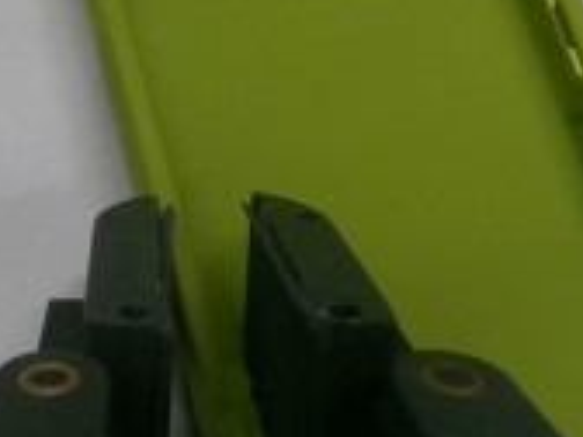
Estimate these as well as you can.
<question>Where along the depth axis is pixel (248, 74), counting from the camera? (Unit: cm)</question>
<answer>12.6 centimetres</answer>
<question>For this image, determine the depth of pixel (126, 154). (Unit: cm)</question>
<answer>11.4 centimetres</answer>
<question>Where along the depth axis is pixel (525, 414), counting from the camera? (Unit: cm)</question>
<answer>6.9 centimetres</answer>
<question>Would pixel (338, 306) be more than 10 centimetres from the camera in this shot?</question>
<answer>no</answer>
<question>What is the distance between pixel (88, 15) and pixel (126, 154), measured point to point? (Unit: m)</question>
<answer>0.026 metres</answer>
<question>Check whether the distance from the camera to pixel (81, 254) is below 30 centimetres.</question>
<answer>yes</answer>
